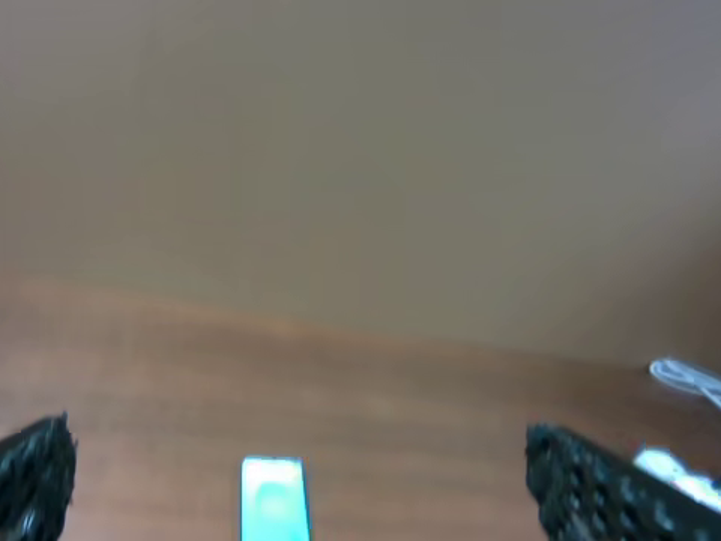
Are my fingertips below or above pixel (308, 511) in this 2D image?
above

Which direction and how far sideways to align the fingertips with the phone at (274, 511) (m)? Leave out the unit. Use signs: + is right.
-0.037

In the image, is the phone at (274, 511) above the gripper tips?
no

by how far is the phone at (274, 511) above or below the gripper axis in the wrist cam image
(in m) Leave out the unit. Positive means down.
0.361

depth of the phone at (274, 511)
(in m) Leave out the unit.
0.490

